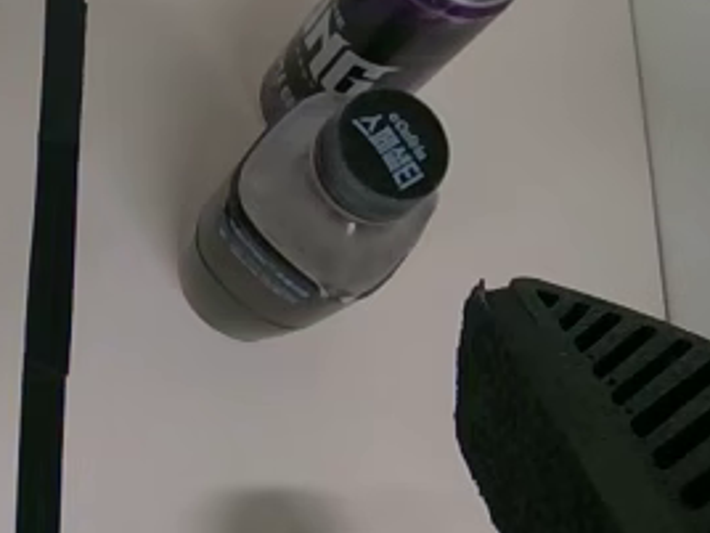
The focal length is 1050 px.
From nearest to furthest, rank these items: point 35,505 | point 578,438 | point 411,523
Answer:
point 578,438 < point 35,505 < point 411,523

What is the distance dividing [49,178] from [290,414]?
5.94 inches

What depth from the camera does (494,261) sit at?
529mm

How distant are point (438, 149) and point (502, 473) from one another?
24.2 centimetres

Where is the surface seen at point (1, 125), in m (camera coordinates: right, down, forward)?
(-0.158, -0.063, 0.450)

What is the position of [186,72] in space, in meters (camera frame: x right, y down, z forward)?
(-0.080, -0.093, 0.491)

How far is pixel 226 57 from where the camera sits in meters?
0.50

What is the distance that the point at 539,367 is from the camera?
9.7 centimetres

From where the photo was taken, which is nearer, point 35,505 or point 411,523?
point 35,505

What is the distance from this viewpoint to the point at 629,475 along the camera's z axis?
8.3cm

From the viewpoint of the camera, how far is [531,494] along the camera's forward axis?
0.10 metres

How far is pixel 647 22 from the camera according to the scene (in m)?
0.59

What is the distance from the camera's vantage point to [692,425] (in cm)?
8.8

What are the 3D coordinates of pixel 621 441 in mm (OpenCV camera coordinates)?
(21, 14, 87)

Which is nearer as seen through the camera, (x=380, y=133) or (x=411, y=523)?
(x=380, y=133)

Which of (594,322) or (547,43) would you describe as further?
(547,43)

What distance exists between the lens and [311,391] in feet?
1.56

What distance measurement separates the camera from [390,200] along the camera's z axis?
0.33 metres

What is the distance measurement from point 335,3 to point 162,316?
154 mm

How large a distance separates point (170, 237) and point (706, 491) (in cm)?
40.1

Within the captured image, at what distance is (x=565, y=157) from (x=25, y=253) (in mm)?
283

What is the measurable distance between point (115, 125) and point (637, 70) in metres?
0.29

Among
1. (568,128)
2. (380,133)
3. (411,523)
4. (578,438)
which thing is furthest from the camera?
(568,128)
